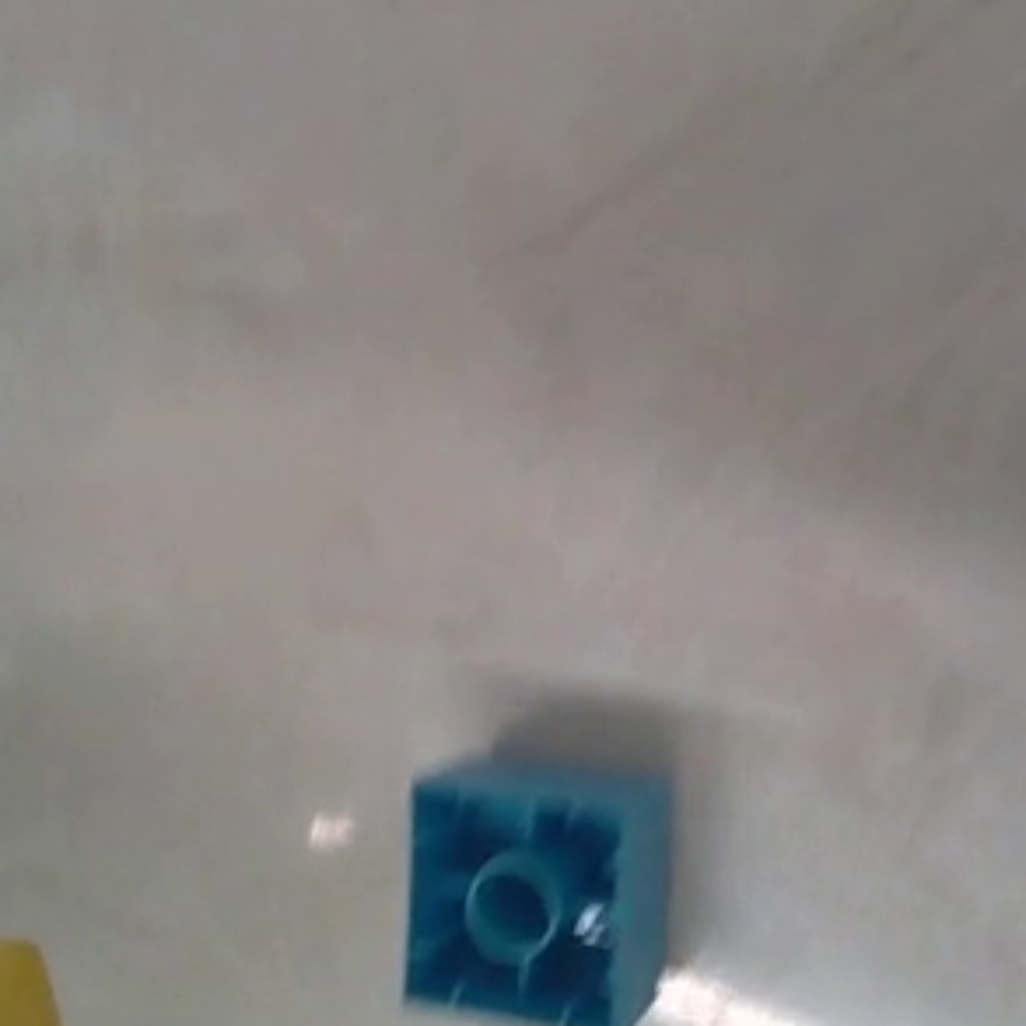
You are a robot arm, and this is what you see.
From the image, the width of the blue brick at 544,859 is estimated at 4 cm.
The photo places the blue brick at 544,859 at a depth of 19 cm.
